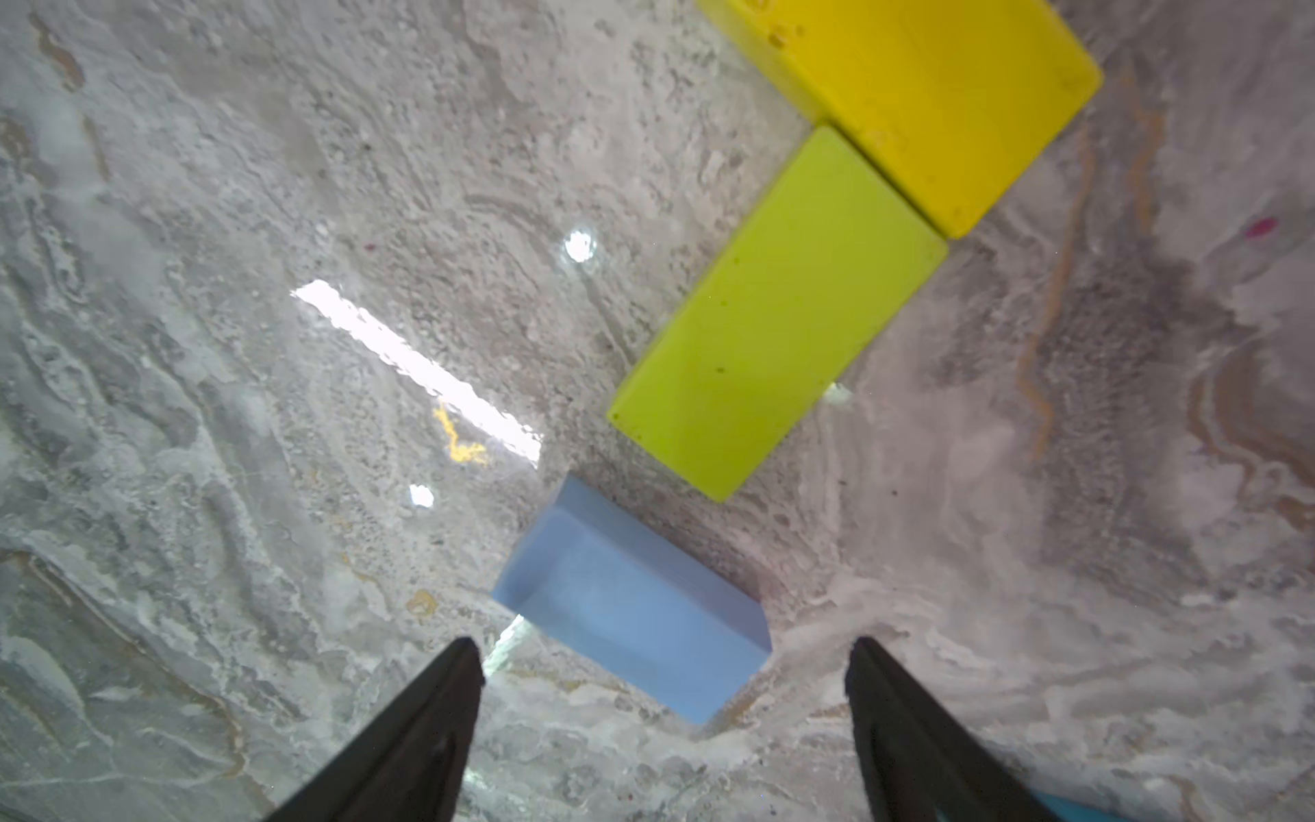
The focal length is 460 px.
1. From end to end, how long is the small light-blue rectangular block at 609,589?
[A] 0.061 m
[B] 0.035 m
[A] 0.061 m
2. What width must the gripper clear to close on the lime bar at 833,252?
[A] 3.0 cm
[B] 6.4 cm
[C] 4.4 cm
[A] 3.0 cm
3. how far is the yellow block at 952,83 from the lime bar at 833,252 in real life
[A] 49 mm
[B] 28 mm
[B] 28 mm
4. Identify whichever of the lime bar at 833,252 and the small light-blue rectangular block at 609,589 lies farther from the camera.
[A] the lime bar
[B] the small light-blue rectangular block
[B] the small light-blue rectangular block
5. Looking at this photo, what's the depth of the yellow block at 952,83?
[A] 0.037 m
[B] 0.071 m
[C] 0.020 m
[B] 0.071 m
